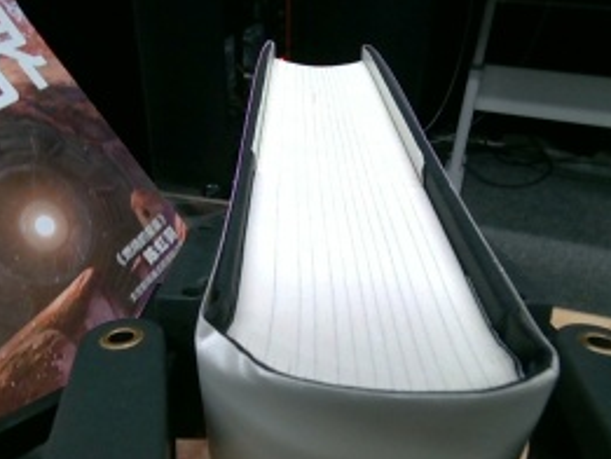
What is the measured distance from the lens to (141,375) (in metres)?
0.065

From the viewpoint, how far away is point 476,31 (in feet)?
5.381

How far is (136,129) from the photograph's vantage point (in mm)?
1355

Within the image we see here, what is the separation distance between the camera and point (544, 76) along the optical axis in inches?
61.02

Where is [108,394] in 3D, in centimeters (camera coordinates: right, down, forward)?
(-2.4, 2.0, 6.1)

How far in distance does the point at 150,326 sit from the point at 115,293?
0.554 ft

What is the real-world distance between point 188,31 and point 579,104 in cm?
116.4

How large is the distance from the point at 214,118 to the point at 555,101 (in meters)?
1.032

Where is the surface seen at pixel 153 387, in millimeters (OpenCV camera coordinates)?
(-19, 20, 63)

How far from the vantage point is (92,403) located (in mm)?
60

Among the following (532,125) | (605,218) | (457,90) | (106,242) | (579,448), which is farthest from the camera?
(532,125)

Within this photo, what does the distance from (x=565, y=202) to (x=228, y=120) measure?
1100 millimetres

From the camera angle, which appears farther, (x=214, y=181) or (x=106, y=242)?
(x=214, y=181)

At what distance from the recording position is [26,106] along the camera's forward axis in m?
0.220

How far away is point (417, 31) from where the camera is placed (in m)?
1.380

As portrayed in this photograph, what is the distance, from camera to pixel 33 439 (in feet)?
0.218

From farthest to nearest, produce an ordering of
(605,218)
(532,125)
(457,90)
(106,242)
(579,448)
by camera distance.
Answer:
(532,125) → (457,90) → (605,218) → (106,242) → (579,448)

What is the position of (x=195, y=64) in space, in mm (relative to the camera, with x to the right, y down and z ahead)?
(-301, -451, 1386)

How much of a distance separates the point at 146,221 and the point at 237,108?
134.1cm

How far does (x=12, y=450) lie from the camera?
0.212ft

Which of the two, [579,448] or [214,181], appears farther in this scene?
[214,181]

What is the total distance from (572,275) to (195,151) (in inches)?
44.03

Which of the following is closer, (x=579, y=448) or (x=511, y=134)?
(x=579, y=448)
